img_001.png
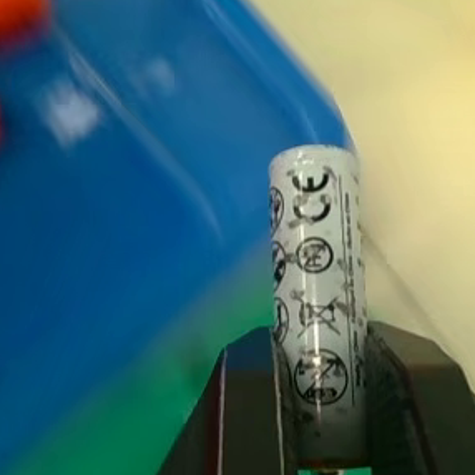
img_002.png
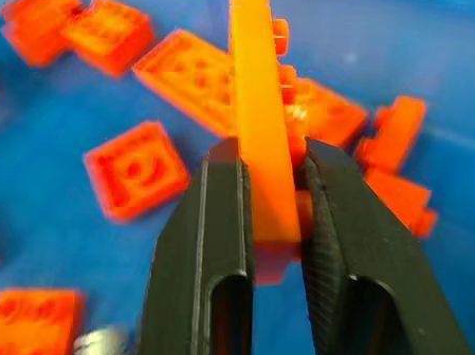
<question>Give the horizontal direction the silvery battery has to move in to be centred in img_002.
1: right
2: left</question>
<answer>1</answer>
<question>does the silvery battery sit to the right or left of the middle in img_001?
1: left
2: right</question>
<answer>2</answer>
